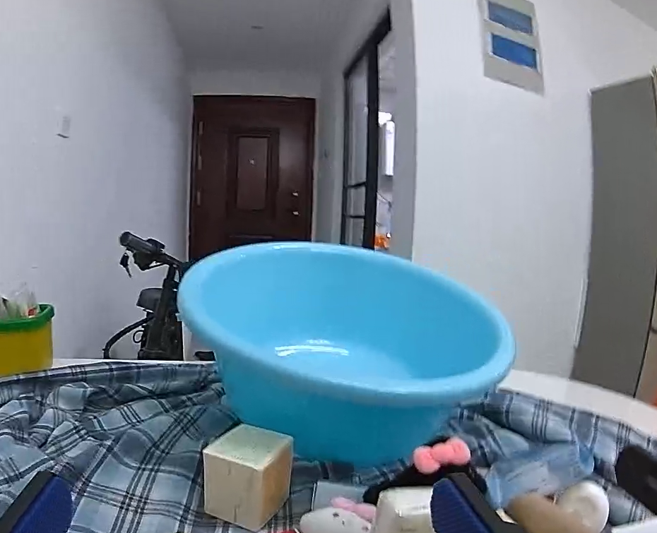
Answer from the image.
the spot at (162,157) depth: 2.80 m.
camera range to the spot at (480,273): 1.74 m.
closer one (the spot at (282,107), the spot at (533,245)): The spot at (533,245).
